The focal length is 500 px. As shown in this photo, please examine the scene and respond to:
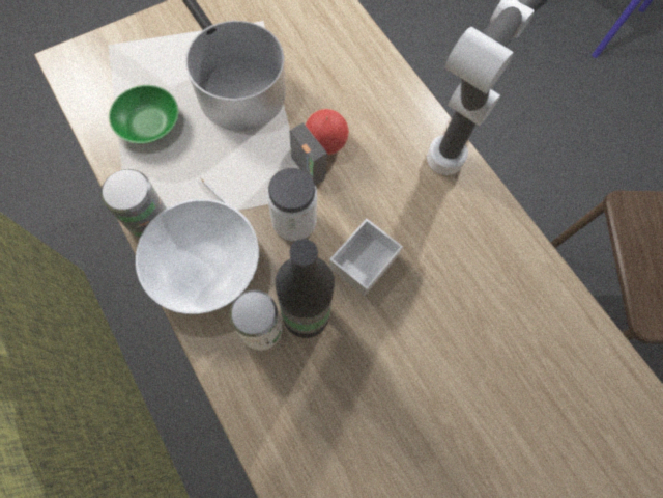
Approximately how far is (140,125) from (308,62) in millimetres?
342

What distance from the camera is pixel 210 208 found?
82.2cm

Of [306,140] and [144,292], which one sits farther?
[144,292]

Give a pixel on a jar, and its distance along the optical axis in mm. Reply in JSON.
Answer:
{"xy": [292, 203], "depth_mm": 734}

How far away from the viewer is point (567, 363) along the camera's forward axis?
2.609 ft

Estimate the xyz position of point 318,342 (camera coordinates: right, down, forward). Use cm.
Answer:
(-2.1, 14.9, 79.1)

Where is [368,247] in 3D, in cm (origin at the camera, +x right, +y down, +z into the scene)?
(6.3, -0.3, 84.7)

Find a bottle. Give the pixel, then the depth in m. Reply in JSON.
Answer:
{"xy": [305, 291], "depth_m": 0.588}

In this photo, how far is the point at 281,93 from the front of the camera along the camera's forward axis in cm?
90.0

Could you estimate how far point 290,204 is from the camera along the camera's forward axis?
73.3cm

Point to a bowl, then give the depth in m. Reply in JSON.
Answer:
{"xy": [143, 113], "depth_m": 0.918}

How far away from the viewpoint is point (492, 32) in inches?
24.89

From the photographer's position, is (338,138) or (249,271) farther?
(338,138)

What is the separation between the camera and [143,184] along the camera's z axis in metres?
0.75

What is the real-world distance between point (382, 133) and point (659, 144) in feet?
5.55

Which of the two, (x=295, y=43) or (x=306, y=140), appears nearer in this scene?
(x=306, y=140)

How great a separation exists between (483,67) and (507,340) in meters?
0.44

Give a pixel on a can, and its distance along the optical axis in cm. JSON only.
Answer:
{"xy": [132, 199], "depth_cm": 74.3}

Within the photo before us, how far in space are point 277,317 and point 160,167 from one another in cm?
39.0

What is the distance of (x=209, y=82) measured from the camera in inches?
37.33

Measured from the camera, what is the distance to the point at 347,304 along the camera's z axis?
0.81 m
